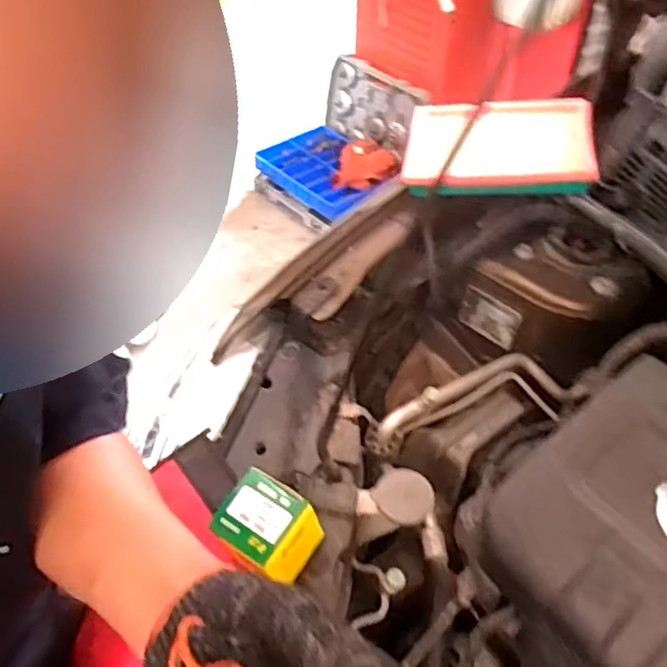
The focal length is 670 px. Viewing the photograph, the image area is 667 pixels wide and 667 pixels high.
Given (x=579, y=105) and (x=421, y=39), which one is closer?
(x=579, y=105)

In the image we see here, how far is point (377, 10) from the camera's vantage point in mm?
2216

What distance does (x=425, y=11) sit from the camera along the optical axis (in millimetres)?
2112

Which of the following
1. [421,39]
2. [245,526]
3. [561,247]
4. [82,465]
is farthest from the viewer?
[421,39]

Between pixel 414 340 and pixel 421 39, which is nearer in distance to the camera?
pixel 414 340

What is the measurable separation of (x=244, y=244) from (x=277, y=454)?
1678 mm

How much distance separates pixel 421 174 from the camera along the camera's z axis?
88.9cm

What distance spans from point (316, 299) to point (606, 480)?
0.379m

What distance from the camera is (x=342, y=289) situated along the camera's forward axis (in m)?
0.817

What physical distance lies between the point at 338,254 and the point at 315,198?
1.553 m

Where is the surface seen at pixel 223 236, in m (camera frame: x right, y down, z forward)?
(-0.384, -0.339, 2.336)

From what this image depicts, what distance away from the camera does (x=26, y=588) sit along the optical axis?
2.053 ft

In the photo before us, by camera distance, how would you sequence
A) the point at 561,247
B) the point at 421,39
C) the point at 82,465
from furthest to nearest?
the point at 421,39, the point at 561,247, the point at 82,465

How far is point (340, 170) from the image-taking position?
2385 mm

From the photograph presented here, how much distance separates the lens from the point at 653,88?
929mm

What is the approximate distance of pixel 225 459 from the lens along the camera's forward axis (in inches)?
28.29

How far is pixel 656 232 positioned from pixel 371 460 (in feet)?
1.424

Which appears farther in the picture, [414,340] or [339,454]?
[414,340]

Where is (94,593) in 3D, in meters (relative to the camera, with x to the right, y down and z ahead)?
(-0.142, 0.155, 0.397)

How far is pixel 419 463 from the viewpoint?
2.644 feet

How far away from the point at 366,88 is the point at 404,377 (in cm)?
177.3

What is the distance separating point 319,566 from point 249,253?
1749 millimetres

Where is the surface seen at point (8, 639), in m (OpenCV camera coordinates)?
(-0.303, 0.285, 0.622)
